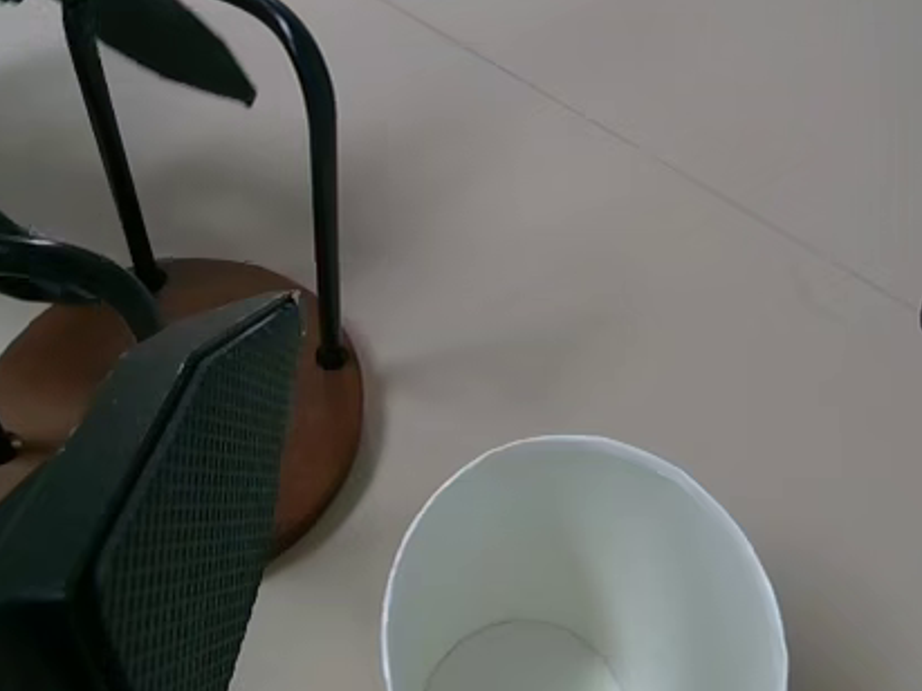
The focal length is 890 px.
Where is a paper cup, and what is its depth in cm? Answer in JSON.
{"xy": [579, 609], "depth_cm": 22.4}
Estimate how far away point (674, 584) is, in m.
0.189
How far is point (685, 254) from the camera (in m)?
0.338
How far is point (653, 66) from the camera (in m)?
0.413
